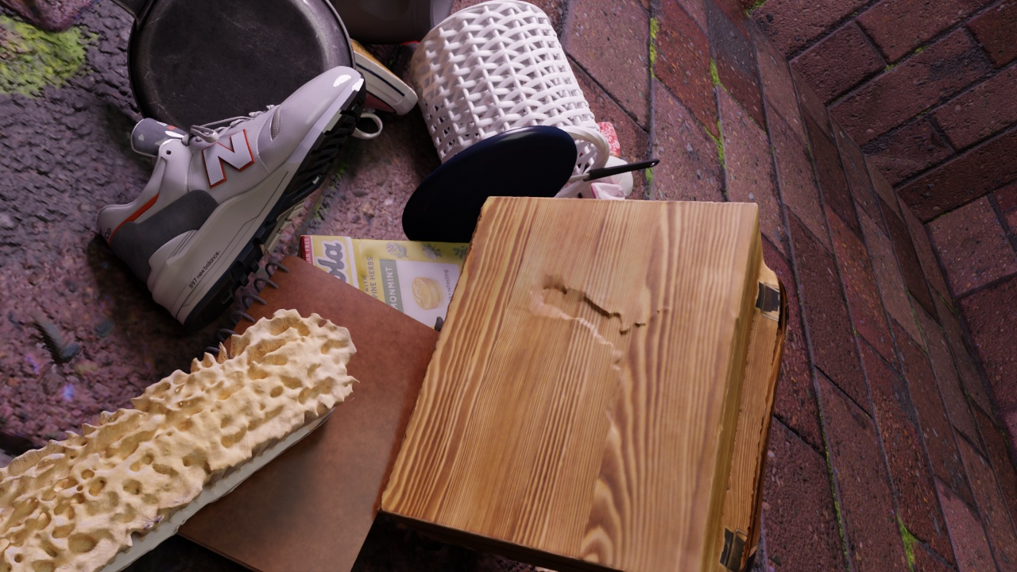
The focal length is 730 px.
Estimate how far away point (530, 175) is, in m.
0.792
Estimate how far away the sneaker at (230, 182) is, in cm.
56.0
